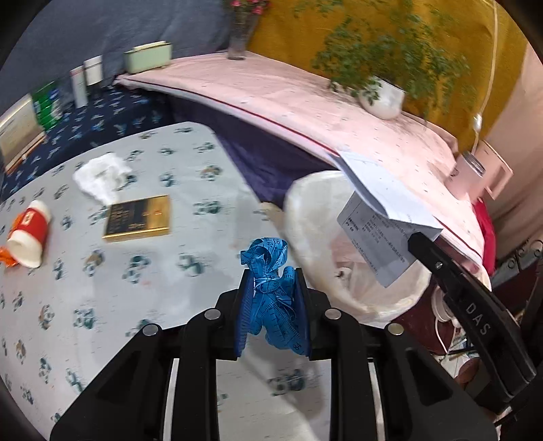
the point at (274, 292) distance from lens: 11 centimeters
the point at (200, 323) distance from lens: 7 centimeters
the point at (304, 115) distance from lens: 41 centimeters
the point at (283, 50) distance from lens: 85 centimeters
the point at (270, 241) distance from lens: 13 centimeters
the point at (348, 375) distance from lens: 5 centimeters
